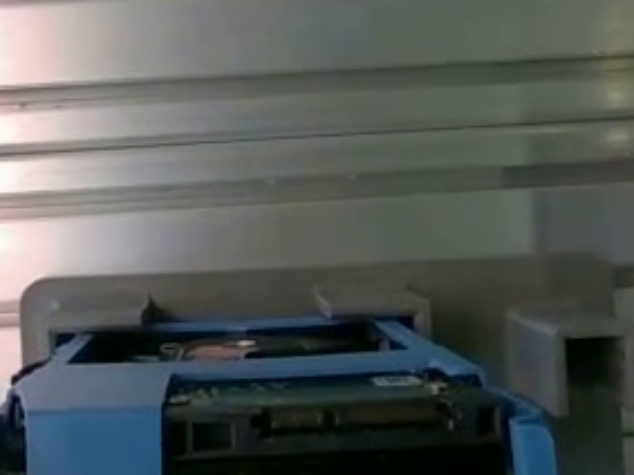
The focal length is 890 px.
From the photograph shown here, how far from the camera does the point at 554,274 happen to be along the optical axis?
13.29 inches

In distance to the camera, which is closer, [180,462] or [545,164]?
[180,462]

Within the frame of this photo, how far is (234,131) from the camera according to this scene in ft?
1.07

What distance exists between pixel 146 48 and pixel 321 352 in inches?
5.27

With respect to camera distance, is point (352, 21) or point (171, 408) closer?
point (171, 408)

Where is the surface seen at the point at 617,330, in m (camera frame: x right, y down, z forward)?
(0.097, 0.029, 0.301)

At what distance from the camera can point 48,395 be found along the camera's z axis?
18.1 centimetres

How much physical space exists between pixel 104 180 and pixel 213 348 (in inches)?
3.64

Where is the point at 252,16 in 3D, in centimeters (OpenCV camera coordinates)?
(-2.4, -8.2, 32.5)

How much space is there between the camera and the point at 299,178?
0.33 meters

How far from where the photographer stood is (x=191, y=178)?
0.33m

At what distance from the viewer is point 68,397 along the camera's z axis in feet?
0.58

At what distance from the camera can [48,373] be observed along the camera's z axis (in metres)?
0.21

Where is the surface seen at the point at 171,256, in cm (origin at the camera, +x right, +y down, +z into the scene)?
(-5.4, 0.7, 32.5)

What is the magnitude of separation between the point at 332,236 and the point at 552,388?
91 mm

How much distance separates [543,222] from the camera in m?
0.34

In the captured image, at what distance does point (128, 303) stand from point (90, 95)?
0.08 m

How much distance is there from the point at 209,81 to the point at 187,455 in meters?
0.18

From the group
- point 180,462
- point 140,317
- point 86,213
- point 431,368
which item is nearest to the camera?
point 180,462

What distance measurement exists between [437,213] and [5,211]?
16.0cm

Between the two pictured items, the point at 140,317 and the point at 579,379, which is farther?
the point at 579,379

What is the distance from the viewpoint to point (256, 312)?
1.070 ft

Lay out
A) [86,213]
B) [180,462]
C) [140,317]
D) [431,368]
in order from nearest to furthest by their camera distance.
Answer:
[180,462]
[431,368]
[140,317]
[86,213]
